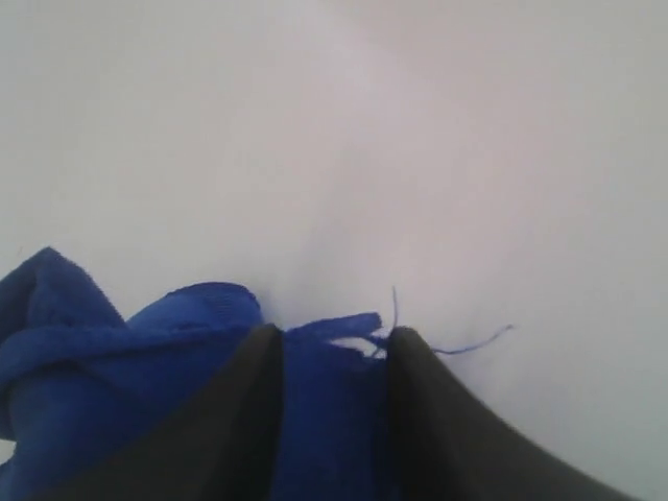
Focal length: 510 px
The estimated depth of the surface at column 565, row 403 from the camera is 5 in.
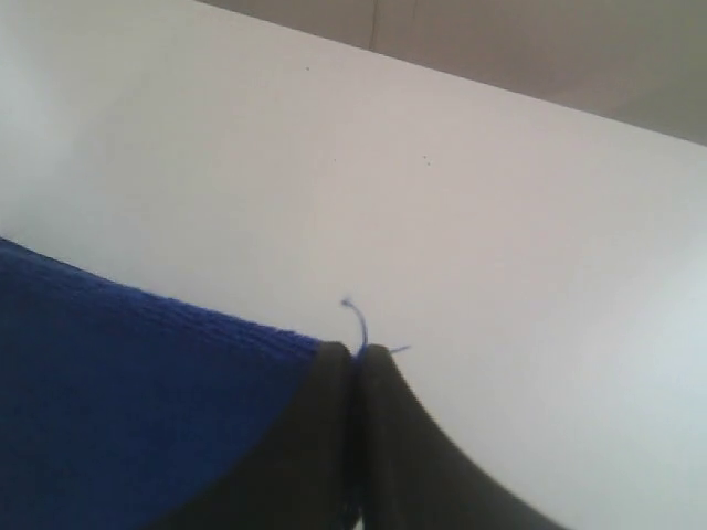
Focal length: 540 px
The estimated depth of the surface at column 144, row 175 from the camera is 14 in.
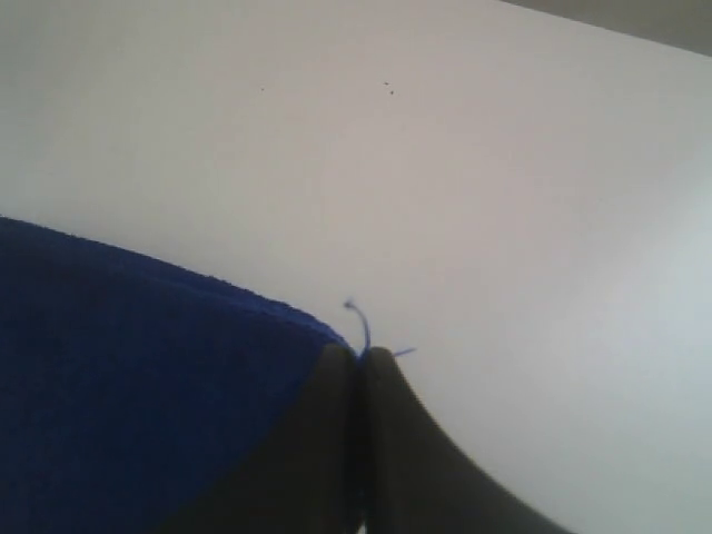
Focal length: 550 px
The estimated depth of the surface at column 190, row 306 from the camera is 8 in.
